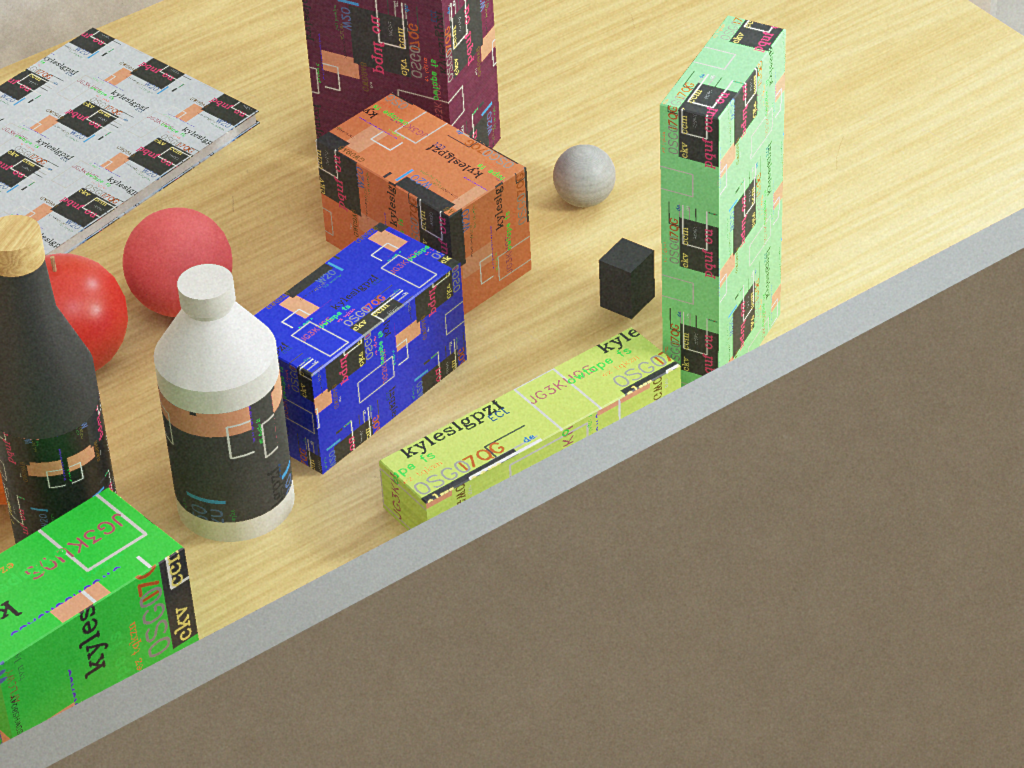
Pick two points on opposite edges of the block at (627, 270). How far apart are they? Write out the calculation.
Physical size ~ 4.7 cm
Edge pixels: (627, 239), (627, 316)
Size in pixels = 316 - 239 = 77 px
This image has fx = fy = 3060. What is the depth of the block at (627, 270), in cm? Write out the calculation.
Depth = focal length * physical size / size in pixels = 3060 * 4.7 / 77 = 186.8 cm
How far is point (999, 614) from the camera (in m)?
1.440
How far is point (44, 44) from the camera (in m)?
2.266
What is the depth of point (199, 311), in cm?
163.6
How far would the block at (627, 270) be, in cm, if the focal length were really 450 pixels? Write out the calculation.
Depth = focal length * physical size / size in pixels = 450 * 4.7 / 77 = 27.5 cm
